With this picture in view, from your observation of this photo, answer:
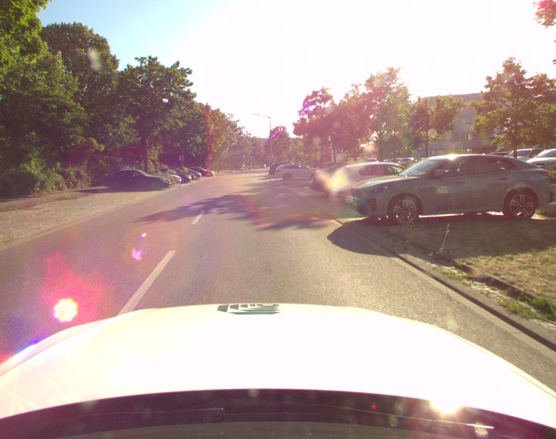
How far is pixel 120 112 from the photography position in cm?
3010

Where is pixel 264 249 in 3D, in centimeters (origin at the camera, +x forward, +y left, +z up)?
(695, 28, -51)

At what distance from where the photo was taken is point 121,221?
35.7 ft

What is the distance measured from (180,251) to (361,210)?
471 cm

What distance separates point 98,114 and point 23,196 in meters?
15.1

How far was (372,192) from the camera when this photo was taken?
9003 millimetres

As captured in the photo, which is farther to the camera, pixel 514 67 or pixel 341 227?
pixel 514 67

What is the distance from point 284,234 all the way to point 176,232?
2.43 metres

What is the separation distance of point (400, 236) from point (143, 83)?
24.5m

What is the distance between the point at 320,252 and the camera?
677 cm

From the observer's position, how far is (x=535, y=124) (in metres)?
20.1

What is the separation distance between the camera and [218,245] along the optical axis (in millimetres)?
7192

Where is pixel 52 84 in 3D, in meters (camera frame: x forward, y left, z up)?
(23.75, 15.68, 9.11)

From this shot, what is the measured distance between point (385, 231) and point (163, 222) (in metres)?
5.82

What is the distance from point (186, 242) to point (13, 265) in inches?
117

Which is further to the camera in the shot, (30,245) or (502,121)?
(502,121)

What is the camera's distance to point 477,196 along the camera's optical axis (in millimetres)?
9087

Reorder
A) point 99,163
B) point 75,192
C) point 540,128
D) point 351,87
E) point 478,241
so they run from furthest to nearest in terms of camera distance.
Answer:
point 99,163 > point 351,87 > point 75,192 > point 540,128 > point 478,241

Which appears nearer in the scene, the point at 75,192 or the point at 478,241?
the point at 478,241

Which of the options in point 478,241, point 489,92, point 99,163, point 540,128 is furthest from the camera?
point 99,163

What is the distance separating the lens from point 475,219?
9.66 meters

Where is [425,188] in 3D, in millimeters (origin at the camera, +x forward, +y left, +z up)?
(8098, -2992, 664)

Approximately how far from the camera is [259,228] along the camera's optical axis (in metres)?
9.02
